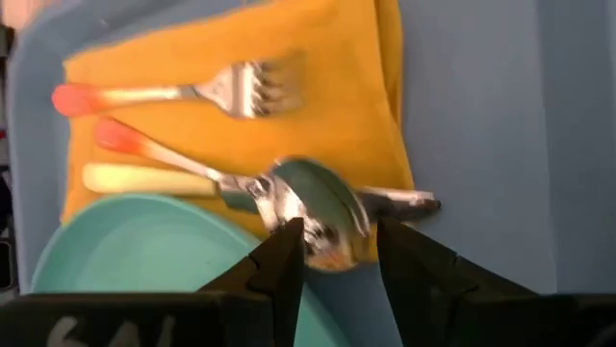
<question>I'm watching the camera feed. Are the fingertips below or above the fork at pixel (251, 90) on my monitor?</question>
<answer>In the image, the fingertips are below the fork at pixel (251, 90).</answer>
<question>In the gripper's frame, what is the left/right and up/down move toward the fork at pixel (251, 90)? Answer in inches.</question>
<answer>It's 1.5 in to the left and 1.6 in up in the gripper's frame.</answer>
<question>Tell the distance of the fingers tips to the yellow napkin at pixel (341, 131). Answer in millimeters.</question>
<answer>My estimate: 41 mm.</answer>
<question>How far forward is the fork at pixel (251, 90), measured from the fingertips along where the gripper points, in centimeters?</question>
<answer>About 5.6 cm along the axis.</answer>
